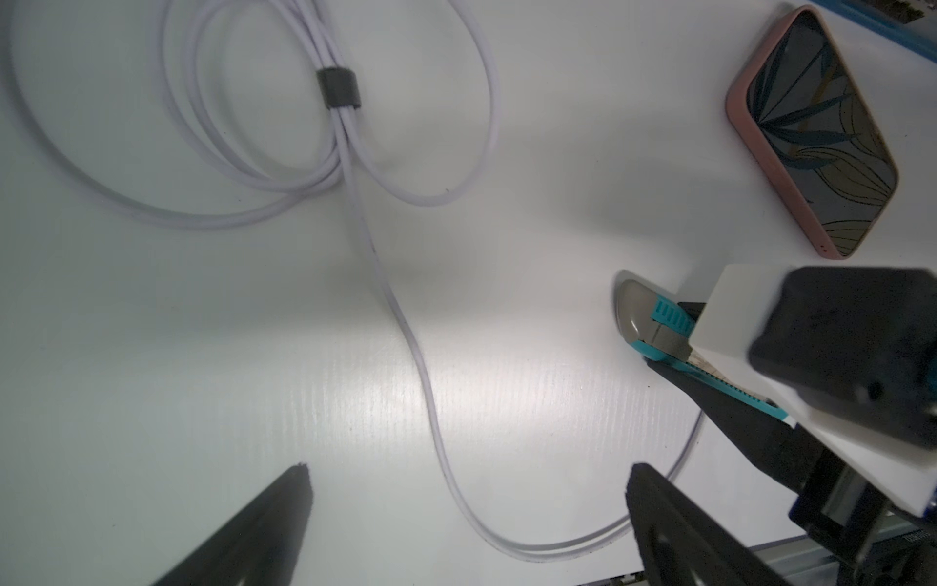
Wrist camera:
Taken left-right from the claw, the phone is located 20.0 cm right.
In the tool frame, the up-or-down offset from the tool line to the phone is 9.2 cm up.
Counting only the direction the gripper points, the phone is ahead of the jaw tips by 16.3 cm.
